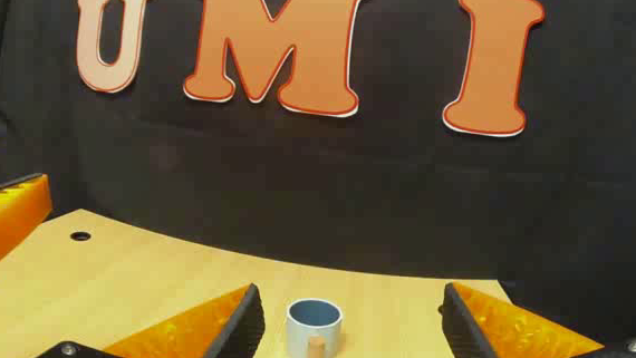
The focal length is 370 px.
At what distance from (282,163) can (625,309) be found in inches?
39.09

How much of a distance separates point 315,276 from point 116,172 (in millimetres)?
559

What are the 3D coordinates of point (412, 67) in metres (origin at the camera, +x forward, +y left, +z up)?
(0.583, -0.163, 0.219)

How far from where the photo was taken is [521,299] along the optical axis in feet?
2.279

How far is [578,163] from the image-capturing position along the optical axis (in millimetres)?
571

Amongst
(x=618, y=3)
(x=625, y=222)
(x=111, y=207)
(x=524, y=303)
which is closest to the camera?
(x=618, y=3)

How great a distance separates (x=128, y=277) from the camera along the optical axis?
24.22 inches

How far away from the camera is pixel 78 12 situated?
674 millimetres

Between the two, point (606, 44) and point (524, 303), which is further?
point (524, 303)

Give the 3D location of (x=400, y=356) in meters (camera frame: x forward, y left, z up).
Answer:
(0.482, -0.117, -0.315)

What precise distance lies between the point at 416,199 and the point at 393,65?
0.292m

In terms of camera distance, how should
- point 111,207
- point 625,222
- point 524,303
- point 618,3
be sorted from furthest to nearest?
point 111,207, point 524,303, point 625,222, point 618,3

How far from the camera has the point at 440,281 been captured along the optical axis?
726 mm

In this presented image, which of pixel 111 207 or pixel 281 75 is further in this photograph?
pixel 111 207

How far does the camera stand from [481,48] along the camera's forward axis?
547 millimetres

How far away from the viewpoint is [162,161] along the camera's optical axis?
0.759m

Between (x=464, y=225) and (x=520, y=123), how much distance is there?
10.18 inches

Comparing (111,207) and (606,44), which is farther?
(111,207)

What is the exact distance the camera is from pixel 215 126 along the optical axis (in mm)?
695

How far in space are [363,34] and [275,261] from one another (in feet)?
1.854

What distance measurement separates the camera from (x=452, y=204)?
0.671 m

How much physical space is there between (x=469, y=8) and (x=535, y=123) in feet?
0.888

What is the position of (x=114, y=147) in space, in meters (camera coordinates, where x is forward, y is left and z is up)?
(0.779, 0.503, 0.072)
